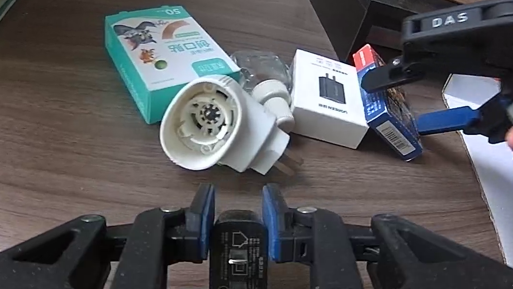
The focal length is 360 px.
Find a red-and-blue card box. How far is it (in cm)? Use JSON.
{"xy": [397, 135], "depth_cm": 24.8}
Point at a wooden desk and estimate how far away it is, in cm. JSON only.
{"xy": [21, 146], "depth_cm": 20.2}
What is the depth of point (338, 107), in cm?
25.5
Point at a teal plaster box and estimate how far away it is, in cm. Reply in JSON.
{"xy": [162, 55], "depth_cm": 24.7}
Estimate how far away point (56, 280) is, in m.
0.061
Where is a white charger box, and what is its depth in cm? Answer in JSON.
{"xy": [330, 98], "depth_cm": 26.1}
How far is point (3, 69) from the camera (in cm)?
24.8
